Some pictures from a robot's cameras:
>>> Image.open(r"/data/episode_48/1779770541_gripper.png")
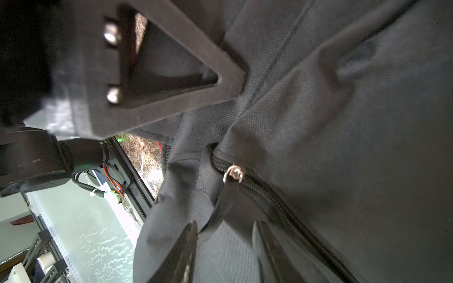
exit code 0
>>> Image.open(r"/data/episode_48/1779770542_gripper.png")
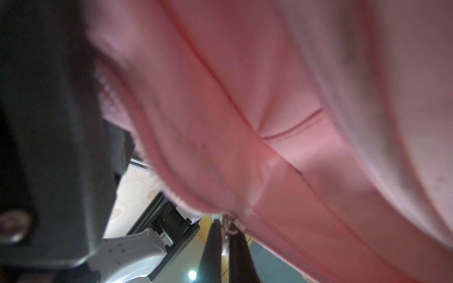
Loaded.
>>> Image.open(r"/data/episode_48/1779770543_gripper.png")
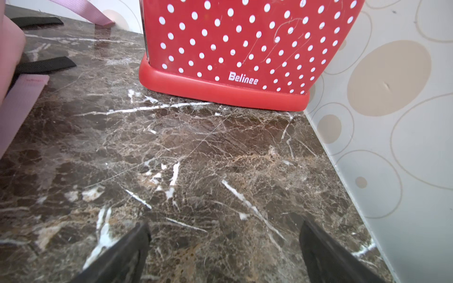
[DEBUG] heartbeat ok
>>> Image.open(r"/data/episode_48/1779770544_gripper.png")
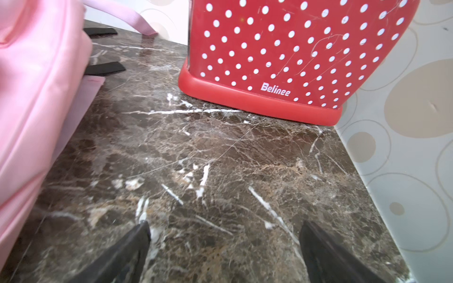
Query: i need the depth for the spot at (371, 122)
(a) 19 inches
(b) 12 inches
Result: b
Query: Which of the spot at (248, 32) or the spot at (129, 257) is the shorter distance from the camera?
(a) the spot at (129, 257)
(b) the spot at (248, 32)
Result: a
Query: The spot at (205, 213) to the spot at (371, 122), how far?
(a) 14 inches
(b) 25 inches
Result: a
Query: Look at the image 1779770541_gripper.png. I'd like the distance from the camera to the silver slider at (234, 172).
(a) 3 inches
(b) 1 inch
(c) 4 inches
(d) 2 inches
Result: c
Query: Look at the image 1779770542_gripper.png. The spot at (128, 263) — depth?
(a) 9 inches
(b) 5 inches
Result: a
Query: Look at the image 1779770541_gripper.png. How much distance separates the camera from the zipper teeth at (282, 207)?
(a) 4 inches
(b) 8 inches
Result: a
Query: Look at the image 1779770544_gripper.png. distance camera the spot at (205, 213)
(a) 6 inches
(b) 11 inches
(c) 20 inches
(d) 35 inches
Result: a
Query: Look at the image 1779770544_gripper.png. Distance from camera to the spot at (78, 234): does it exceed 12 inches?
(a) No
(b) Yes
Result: a
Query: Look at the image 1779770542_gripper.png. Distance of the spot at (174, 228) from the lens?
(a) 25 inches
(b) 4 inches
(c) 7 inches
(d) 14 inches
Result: d
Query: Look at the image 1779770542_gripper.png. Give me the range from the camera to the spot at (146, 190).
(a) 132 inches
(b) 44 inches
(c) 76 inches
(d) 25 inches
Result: d
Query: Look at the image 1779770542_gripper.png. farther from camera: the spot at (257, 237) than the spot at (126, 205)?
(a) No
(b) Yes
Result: a
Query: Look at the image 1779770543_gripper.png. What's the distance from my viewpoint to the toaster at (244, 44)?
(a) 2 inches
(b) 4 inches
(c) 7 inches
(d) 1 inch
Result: c
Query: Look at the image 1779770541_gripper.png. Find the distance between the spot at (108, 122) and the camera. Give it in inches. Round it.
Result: 3 inches
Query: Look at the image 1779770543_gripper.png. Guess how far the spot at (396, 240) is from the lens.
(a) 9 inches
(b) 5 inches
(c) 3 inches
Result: a
